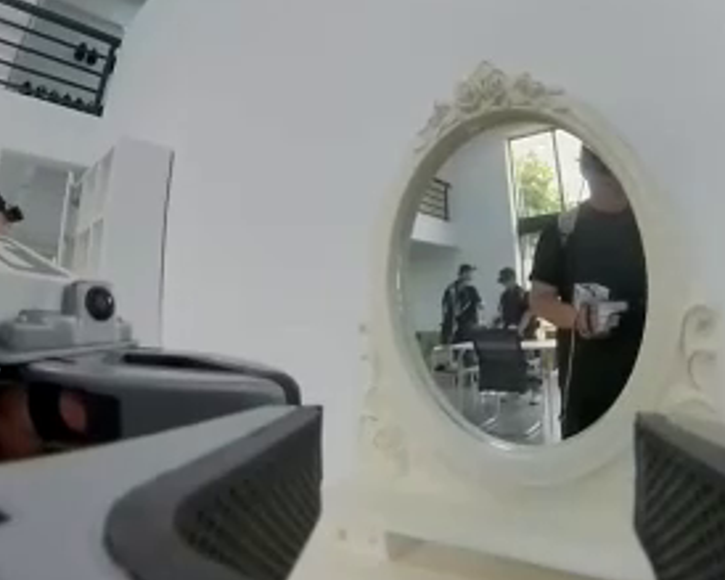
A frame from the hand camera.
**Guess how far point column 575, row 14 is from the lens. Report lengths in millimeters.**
Around 537 millimeters.

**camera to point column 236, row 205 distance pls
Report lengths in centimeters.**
Somewhere near 125.8 centimeters.

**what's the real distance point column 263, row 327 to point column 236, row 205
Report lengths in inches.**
~15.9 inches

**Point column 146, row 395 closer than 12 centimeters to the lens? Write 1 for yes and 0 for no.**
0

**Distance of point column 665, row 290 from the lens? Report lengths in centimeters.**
Maybe 44.0 centimeters.

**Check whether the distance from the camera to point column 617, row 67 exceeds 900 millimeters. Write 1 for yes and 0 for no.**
0

